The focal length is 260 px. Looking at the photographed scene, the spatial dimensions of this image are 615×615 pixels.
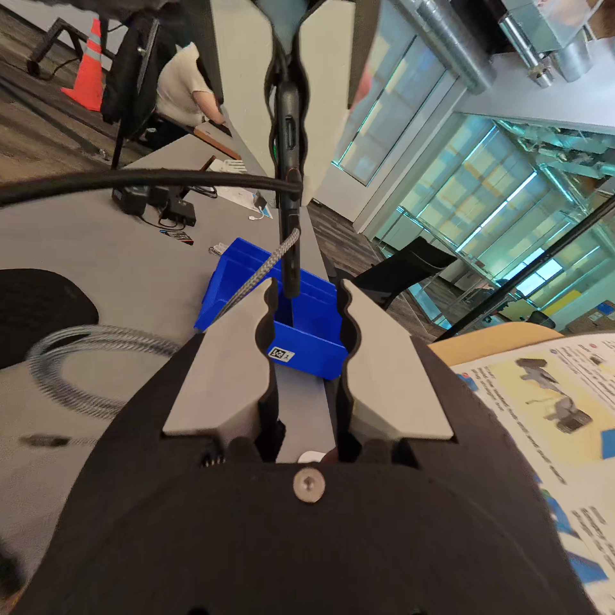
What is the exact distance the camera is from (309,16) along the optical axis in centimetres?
12.2

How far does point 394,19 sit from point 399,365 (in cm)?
560.9

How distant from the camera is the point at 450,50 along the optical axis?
3427 millimetres

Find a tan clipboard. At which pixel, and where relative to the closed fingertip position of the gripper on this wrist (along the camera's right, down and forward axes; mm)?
(501, 336), offset (245, 51, 173)

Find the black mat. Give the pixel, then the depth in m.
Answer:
(40,306), 0.309 m

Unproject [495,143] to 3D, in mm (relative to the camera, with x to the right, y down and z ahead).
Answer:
(3525, -3069, 4833)

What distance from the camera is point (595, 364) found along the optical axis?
278 mm

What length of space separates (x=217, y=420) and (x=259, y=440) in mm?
323

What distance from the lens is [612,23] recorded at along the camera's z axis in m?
2.551

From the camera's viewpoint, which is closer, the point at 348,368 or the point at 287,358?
the point at 348,368

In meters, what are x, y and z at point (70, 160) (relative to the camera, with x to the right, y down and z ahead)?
(-1.701, -1.051, 1.850)

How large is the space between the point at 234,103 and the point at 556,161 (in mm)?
6030

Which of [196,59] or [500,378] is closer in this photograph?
[500,378]

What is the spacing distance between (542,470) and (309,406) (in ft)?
0.981

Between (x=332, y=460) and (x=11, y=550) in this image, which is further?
(x=332, y=460)

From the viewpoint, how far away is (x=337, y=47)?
0.418 ft

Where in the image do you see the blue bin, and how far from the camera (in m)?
(299, 352), 0.451 m

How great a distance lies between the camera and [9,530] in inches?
7.80

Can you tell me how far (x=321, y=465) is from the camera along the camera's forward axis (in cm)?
5.3

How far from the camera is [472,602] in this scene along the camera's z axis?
3.7 cm

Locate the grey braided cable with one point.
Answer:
(263, 266)
